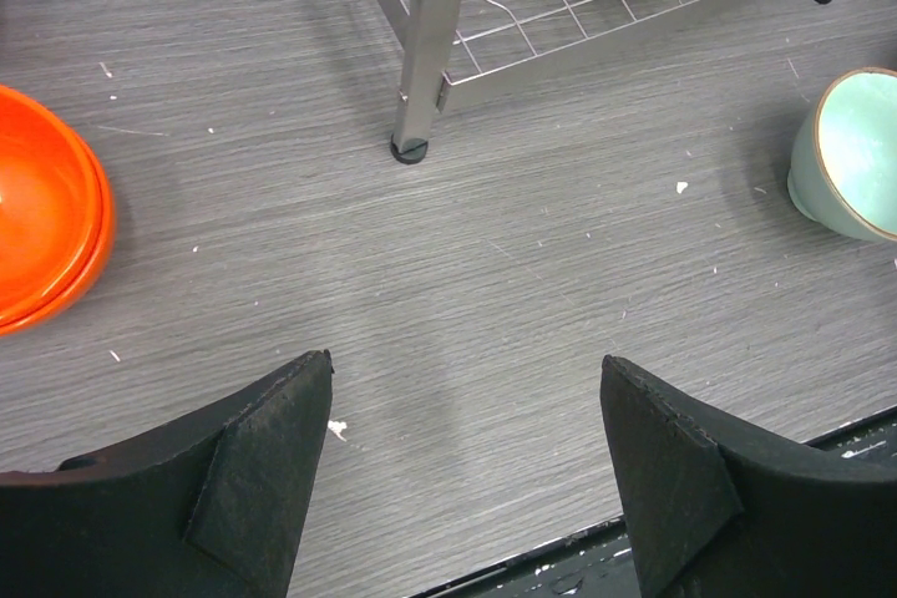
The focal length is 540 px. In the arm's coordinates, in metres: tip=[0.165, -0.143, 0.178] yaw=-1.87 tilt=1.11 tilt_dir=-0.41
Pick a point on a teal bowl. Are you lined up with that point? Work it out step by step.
Teal bowl: at (878, 173)
Spot straight below the gripper: (402, 396)
Offset right in the image: about 0.326 m
Offset up in the image: about 0.158 m
Image right, in the arm's axes = (cos(yaw), sin(yaw)) = (cos(-1.87), sin(-1.87)) = (-0.295, -0.956)
Image up, in the arm's axes = (-sin(yaw), cos(yaw)) = (0.956, -0.295)
Move = offset right * image right + offset up * image up = 0.326 * (-0.295, -0.956) + 0.158 * (0.956, -0.295) = (0.055, -0.358) m
Goal = tip + move = (0.165, -0.143) + (0.055, -0.358) = (0.220, -0.501) m
Length of the move = sqrt(0.055^2 + (-0.358)^2) = 0.362 m
Lined up (within 0.02 m)? 0.362 >= 0.02, so no
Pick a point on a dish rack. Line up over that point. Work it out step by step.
Dish rack: at (486, 46)
Spot straight below the gripper: (402, 396)
Offset right in the image: about 0.047 m
Offset up in the image: about 0.233 m
Image right, in the arm's axes = (cos(yaw), sin(yaw)) = (cos(-1.87), sin(-1.87)) = (-0.295, -0.956)
Image up, in the arm's axes = (-sin(yaw), cos(yaw)) = (0.956, -0.295)
Move = offset right * image right + offset up * image up = 0.047 * (-0.295, -0.956) + 0.233 * (0.956, -0.295) = (0.209, -0.114) m
Goal = tip + move = (0.165, -0.143) + (0.209, -0.114) = (0.374, -0.257) m
Length of the move = sqrt(0.209^2 + (-0.114)^2) = 0.238 m
Lined up to begin with (within 0.02 m)? 0.238 >= 0.02, so no
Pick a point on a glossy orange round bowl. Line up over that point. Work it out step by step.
Glossy orange round bowl: at (24, 196)
Spot straight below the gripper: (402, 396)
Offset right in the image: about -0.185 m
Offset up in the image: about 0.088 m
Image right, in the arm's axes = (cos(yaw), sin(yaw)) = (cos(-1.87), sin(-1.87)) = (-0.295, -0.956)
Image up, in the arm's axes = (-sin(yaw), cos(yaw)) = (0.956, -0.295)
Move = offset right * image right + offset up * image up = -0.185 * (-0.295, -0.956) + 0.088 * (0.956, -0.295) = (0.139, 0.151) m
Goal = tip + move = (0.165, -0.143) + (0.139, 0.151) = (0.304, 0.008) m
Length of the move = sqrt(0.139^2 + 0.151^2) = 0.205 m
Lined up to begin with (within 0.02 m)? 0.205 >= 0.02, so no
